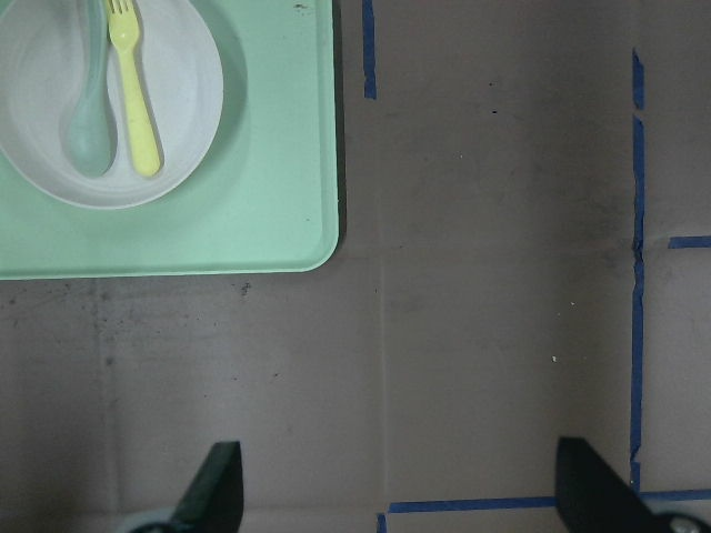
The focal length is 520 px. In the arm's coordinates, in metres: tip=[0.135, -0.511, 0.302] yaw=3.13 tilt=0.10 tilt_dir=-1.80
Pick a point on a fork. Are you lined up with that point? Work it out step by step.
Fork: at (124, 30)
Going straight down, the gripper lands at: (367, 331)
Gap right in the picture ≈ -0.200 m
Gap up in the picture ≈ 0.261 m
Picture right, in the arm's axes = (cos(yaw), sin(yaw)) = (cos(3.13), sin(3.13)) = (-1.000, 0.012)
Picture up, in the arm's axes = (-sin(yaw), cos(yaw)) = (-0.012, -1.000)
Move = gap right × picture right + gap up × picture up = -0.200 × (-1.000, 0.012) + 0.261 × (-0.012, -1.000) = (0.197, -0.263) m
New position = tip + move = (0.135, -0.511) + (0.197, -0.263) = (0.332, -0.774) m
Distance to move = √(0.197² + (-0.263)²) = 0.329 m
Lined up (within 0.02 m)? 0.329 ≥ 0.02, so no
